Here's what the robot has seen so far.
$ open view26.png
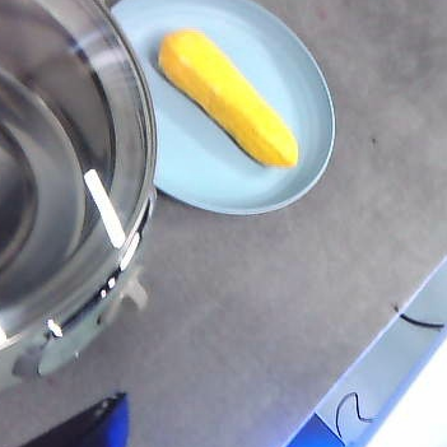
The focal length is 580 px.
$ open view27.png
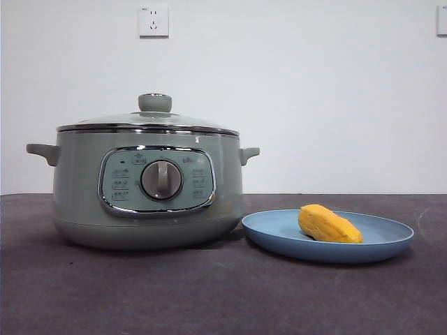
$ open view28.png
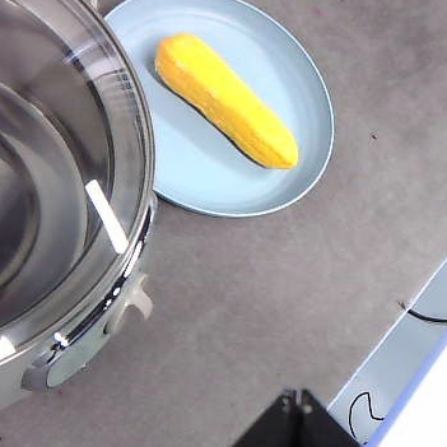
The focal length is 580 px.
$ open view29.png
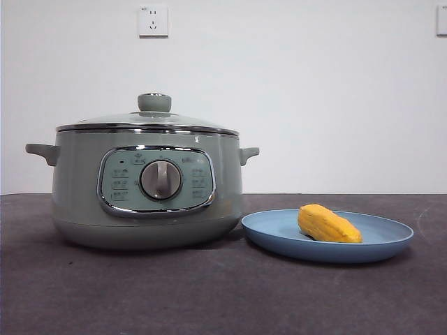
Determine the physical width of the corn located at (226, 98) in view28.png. Approximately 40 millimeters.
